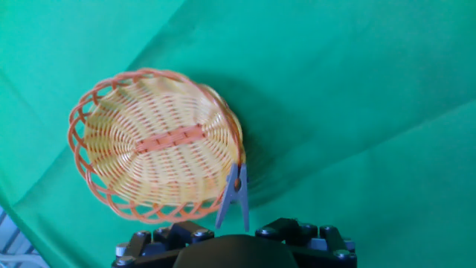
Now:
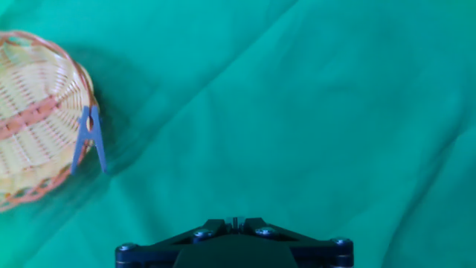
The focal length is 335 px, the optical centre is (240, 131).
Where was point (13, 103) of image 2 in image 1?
[164, 123]
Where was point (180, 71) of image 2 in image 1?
[339, 125]
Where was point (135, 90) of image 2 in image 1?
[283, 134]
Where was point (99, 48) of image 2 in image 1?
[251, 84]
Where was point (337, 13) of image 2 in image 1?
out of view
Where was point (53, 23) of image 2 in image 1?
[206, 50]
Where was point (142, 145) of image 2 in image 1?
[282, 188]
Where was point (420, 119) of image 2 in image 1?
out of view
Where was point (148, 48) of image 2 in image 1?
[305, 93]
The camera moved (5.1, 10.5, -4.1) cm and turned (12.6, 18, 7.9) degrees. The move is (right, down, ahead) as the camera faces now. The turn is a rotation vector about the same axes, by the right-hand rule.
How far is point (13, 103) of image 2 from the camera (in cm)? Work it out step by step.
Same point in image 1: (164, 123)
Lens distortion: small
Without the rotation = (164, 123) rotated by (-12.6, -18, -7.9) degrees = (42, 223)
Shift in y = 223 − 103 = 120 px
Pixels from centre = 223 − 131 = 92 px
Depth = (focal length × move down − pixels from centre × move ahead) / shift = (335 × 10.5 − 92 × (-4.1)) / 120 = (3517.5 − (-377.2)) / 120 = 3894.7 / 120 = 32.5 cm
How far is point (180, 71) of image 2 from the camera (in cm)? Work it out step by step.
Same point in image 1: (339, 125)
Lens distortion: small
Without the rotation = (339, 125) rotated by (-12.6, -18, -7.9) degrees = (235, 193)
Shift in y = 193 − 71 = 122 px
Pixels from centre = 193 − 131 = 62 px
Depth = (focal length × move down − pixels from centre × move ahead) / shift = (335 × 10.5 − 62 × (-4.1)) / 122 = (3517.5 − (-254.2)) / 122 = 3771.7 / 122 = 30.9 cm
